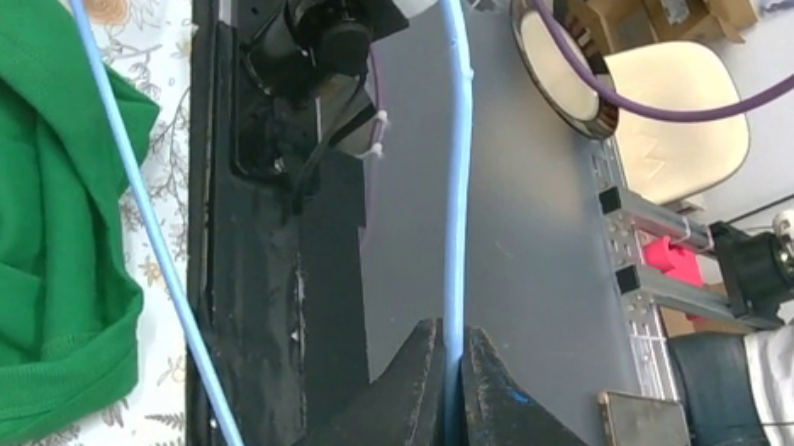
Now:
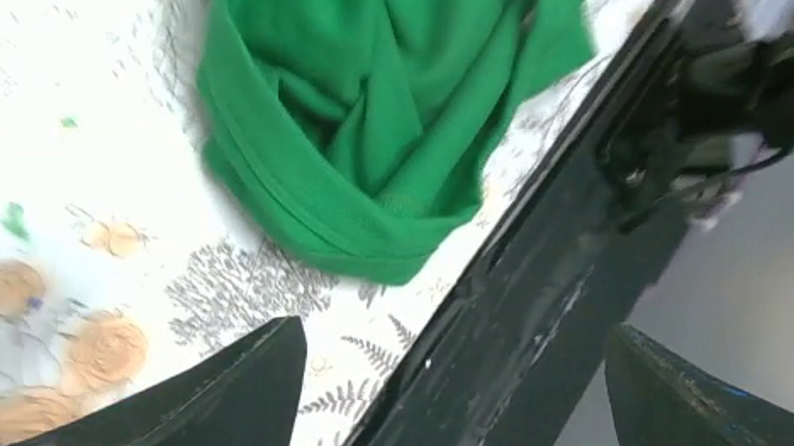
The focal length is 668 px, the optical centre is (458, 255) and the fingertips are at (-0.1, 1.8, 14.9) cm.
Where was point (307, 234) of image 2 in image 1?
out of view
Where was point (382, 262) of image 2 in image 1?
[86, 393]
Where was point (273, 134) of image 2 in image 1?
out of view
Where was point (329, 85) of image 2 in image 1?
out of view
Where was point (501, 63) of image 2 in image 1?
[67, 184]
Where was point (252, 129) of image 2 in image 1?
out of view
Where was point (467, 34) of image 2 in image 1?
[10, 189]
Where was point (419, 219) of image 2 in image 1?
[89, 342]
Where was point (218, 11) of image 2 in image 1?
out of view
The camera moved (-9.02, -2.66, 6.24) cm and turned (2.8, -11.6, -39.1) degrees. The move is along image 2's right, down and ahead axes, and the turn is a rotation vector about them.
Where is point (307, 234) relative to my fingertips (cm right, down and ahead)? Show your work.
In image 1: out of view, so can't triangulate
Depth by eye ≈ 25.5 cm
Right of the camera = (x − centre x) × depth ÷ focal length = (307 − 458) × 25.5 ÷ 668 = -5.8 cm
Down from the camera = (y − centre y) × depth ÷ focal length = (234 − 255) × 25.5 ÷ 668 = -0.8 cm
Offset = (right, down, depth) − fingertips = (-5.8, -0.8, 25.5) − (-0.1, 1.8, 14.9) = (-5.7, -2.6, 10.6) cm
Between the fingers? no
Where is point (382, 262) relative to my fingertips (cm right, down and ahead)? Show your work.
In image 1: (86, 393)
Lens distortion: small
With the camera's turn undone = (86, 393) rotated by (-2.8, 11.6, 39.1) degrees = (225, 209)
Disparity in x = 225 − 382 = -157 px
Pixels from centre = 225 − 458 = -233 px
Depth = (focal length × move right − pixels from centre × move ahead) ÷ disparity = (668 × (-9.02) − (-233) × 6.24) ÷ (-157) = (-6025.36 − (-1453.92)) ÷ (-157) = -4571.44 ÷ (-157) = 29.1 cm
Right of the camera = (x − centre x) × depth ÷ focal length = (382 − 458) × 29.1 ÷ 668 = -3.3 cm
Down from the camera = (y − centre y) × depth ÷ focal length = (262 − 255) × 29.1 ÷ 668 = 0.3 cm
Offset = (right, down, depth) − fingertips = (-3.3, 0.3, 29.1) − (-0.1, 1.8, 14.9) = (-3.2, -1.5, 14.2) cm
Between the fingers? no
